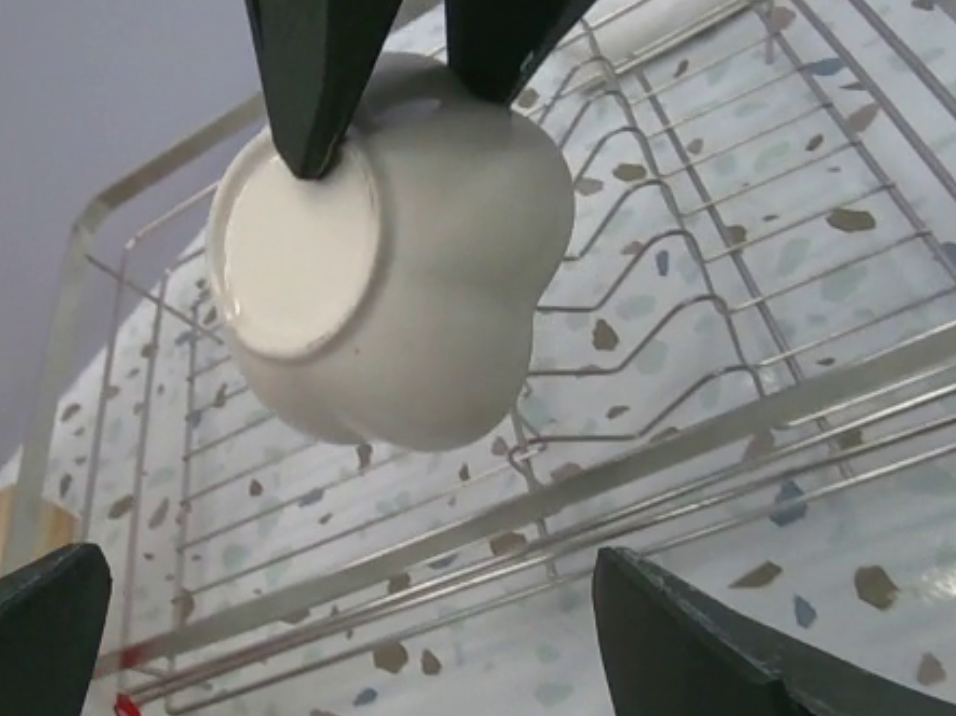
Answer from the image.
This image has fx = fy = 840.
To line up with the dish rack at pixel (793,313), the gripper should sidestep right.
the depth move for the dish rack at pixel (793,313) to reach the white bowl at pixel (378,287), relative to the camera, is closer
If the robot picked up the dish rack at pixel (793,313), it would carry it to the white bowl at pixel (378,287) by moving it to the left in the frame.
